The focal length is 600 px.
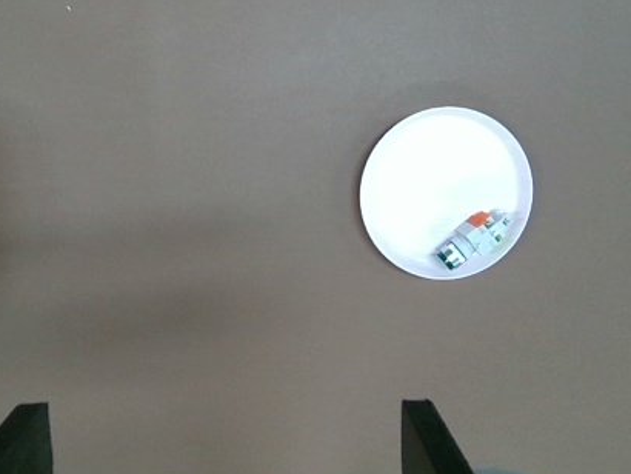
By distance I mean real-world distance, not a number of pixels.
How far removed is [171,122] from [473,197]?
0.335 m

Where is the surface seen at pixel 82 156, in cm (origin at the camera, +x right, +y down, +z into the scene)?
(-25.2, -8.7, 62.0)

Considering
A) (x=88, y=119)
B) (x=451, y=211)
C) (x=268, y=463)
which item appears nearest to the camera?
(x=88, y=119)

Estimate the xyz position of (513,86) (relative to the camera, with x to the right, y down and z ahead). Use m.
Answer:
(0.211, -0.162, 0.647)

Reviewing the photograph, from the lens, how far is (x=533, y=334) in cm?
70.0

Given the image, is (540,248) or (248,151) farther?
(540,248)

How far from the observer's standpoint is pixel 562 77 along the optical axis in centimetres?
65.0

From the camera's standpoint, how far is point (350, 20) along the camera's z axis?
0.619m

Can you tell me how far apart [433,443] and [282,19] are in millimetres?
558

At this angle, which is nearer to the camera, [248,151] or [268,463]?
[248,151]

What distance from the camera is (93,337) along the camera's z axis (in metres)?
0.657

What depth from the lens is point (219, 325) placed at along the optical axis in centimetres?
66.7

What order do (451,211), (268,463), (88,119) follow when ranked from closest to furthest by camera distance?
(88,119) → (451,211) → (268,463)

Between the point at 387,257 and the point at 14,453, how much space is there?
54.4 centimetres

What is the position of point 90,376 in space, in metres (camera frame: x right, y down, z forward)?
(-0.256, 0.157, 0.665)

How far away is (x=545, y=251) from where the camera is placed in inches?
26.90

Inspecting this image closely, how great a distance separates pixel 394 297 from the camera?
678 mm

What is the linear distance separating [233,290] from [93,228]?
16.8cm

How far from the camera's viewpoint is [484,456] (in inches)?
28.42

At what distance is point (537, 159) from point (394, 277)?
20.2 cm

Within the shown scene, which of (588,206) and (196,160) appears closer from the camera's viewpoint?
(196,160)

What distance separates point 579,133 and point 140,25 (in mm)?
485

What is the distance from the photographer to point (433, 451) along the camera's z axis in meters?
0.127
